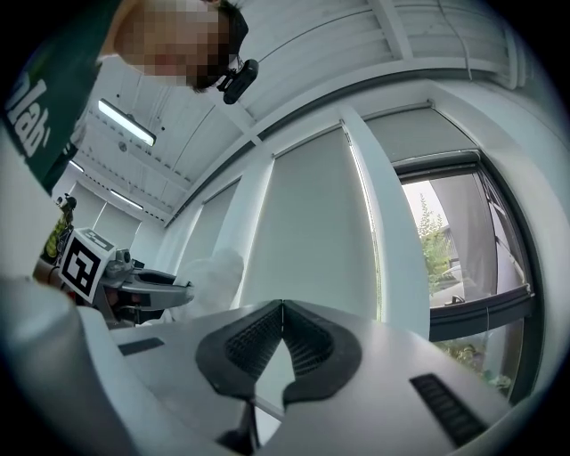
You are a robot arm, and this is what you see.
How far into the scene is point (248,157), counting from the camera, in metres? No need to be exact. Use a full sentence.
The range from the camera to point (248,157) is 1.4 metres.

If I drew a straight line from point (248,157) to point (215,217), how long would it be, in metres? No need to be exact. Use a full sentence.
Between point (248,157) and point (215,217), the distance is 0.9 metres.

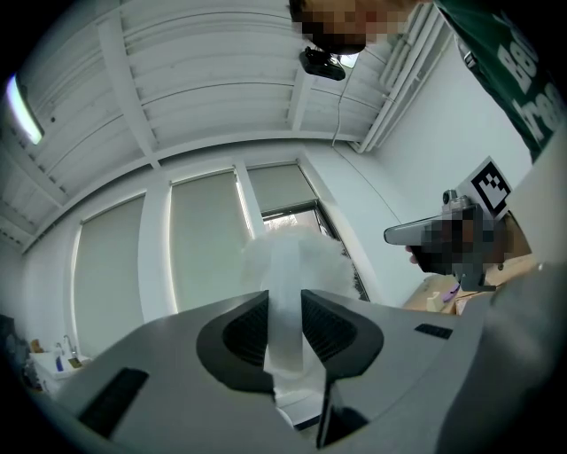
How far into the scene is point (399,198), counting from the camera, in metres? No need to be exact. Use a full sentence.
The range from the camera to point (399,198) is 1.5 metres.

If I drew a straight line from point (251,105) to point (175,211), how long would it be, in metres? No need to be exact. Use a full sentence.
Between point (251,105) and point (175,211), the distance is 1.3 metres.

